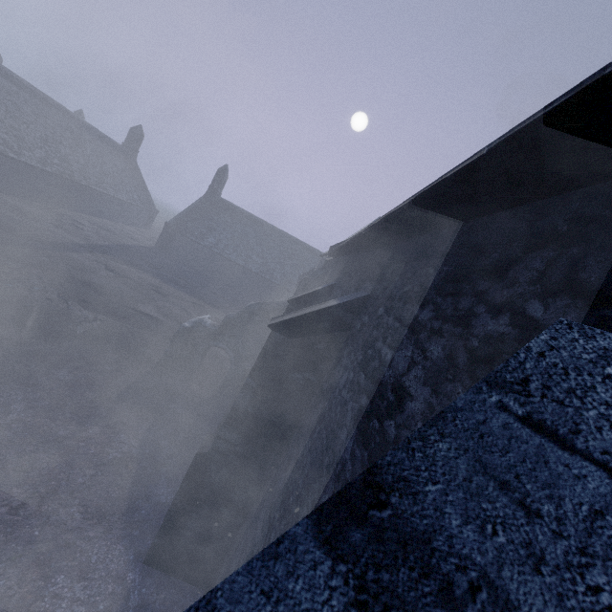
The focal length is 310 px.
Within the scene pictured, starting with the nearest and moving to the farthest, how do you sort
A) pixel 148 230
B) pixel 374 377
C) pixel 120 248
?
pixel 374 377, pixel 120 248, pixel 148 230

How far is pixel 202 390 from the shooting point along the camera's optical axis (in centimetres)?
1157

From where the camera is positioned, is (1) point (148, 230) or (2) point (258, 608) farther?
(1) point (148, 230)

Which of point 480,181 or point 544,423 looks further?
point 480,181

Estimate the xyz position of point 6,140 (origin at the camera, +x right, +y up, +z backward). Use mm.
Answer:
(-23191, 12835, -23672)

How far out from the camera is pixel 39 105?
29.2 meters

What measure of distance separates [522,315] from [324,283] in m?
10.8

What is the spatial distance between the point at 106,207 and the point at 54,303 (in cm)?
3039

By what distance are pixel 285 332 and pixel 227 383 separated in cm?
917

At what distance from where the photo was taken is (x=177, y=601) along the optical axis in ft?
16.7

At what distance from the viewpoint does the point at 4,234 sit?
53.3ft

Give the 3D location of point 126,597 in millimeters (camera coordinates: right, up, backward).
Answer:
(-2815, -4572, -4805)

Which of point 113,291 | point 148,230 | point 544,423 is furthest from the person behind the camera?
point 148,230

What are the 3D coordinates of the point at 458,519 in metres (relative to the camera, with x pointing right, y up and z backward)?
(0.25, -0.36, -0.51)

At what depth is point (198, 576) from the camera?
5.38 metres

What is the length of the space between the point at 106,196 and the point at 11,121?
430 inches

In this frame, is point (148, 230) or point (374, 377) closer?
point (374, 377)

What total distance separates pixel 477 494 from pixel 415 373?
6.12 ft

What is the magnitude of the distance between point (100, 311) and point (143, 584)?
1149cm

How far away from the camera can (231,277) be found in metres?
36.0

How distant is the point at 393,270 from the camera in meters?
4.20

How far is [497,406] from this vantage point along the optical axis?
0.68 meters

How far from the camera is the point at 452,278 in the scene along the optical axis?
2498 millimetres
